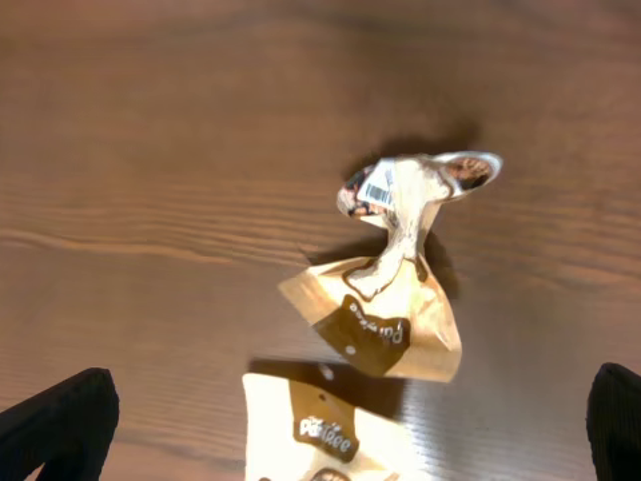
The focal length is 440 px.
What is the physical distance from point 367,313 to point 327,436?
0.407ft

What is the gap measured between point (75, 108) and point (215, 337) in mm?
279

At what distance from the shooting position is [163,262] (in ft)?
1.411

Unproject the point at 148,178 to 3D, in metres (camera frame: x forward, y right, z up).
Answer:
(0.433, -0.172, 0.062)

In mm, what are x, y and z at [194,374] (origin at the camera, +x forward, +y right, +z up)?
(424, -124, -132)

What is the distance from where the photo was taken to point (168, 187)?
429mm

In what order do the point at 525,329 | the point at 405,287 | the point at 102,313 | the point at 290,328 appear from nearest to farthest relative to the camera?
the point at 405,287 → the point at 525,329 → the point at 290,328 → the point at 102,313

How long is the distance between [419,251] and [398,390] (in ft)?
0.448

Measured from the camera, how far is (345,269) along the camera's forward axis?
0.372 metres

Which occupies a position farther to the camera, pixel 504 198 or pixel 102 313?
pixel 102 313

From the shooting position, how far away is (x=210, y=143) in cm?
42.1

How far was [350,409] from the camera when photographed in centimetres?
36.0

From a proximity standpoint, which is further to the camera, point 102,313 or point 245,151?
point 102,313

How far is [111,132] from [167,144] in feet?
0.213

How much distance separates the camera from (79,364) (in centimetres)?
44.8

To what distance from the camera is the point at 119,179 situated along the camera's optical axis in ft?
1.441

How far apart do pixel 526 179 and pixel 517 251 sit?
0.062 metres

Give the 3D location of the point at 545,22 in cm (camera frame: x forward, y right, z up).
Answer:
(36.4, 19.1, 18.5)

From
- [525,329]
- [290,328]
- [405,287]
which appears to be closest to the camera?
[405,287]

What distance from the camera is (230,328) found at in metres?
0.417

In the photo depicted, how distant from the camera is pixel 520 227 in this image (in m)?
0.368

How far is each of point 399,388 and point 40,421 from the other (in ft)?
1.153

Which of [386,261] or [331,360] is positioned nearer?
[386,261]
